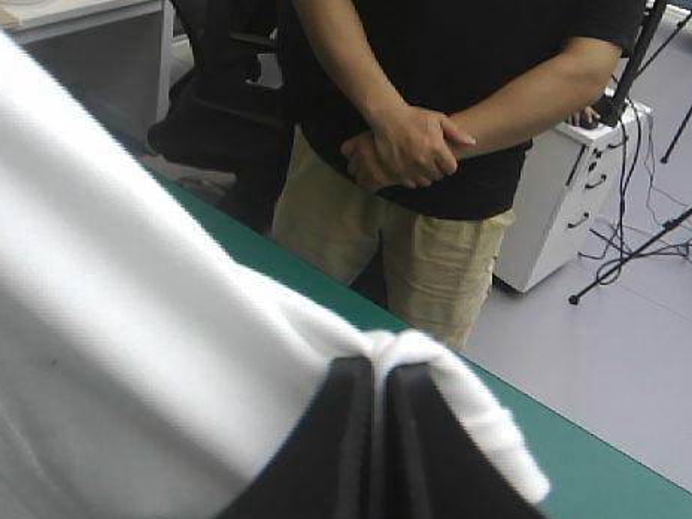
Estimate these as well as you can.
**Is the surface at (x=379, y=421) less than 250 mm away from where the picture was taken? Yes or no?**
Yes.

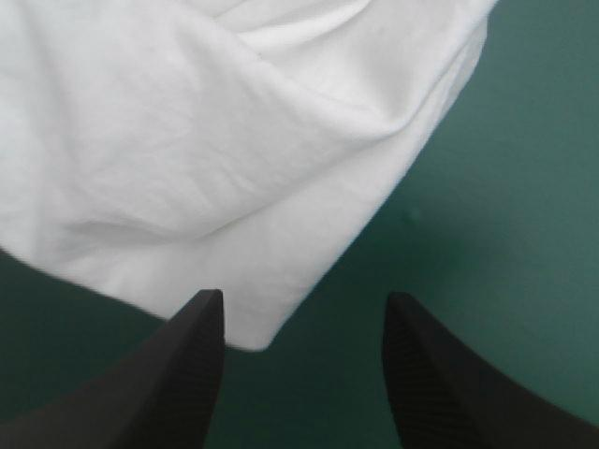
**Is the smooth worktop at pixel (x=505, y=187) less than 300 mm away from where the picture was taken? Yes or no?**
Yes.

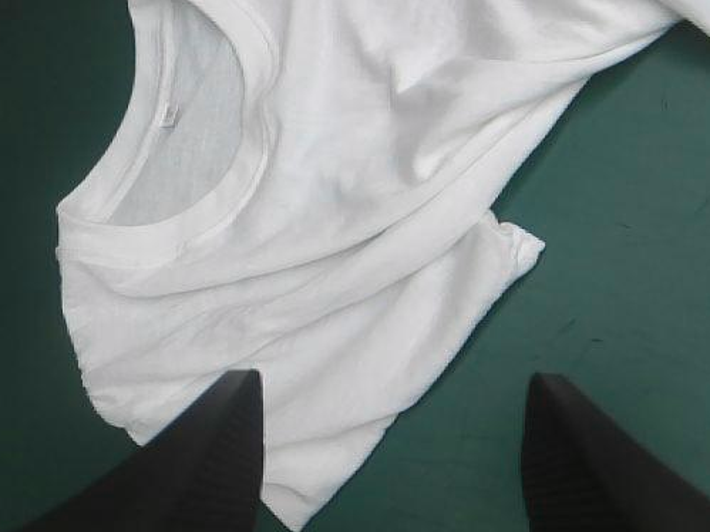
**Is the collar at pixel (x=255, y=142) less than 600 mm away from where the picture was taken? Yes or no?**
Yes.

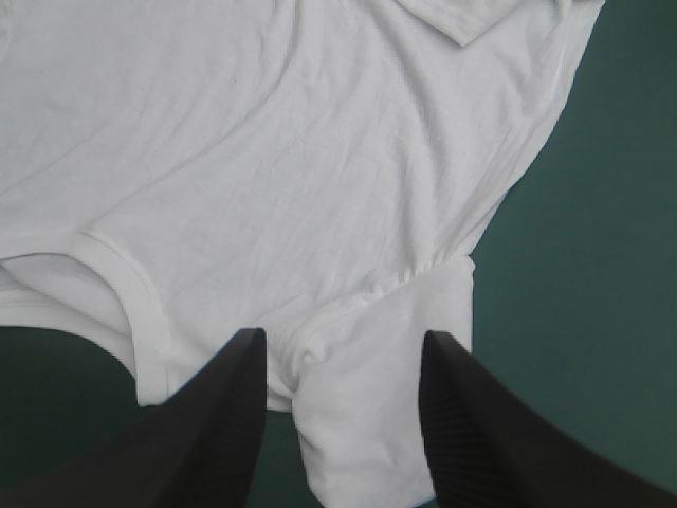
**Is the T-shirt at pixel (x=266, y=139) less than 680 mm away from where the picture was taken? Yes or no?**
Yes.

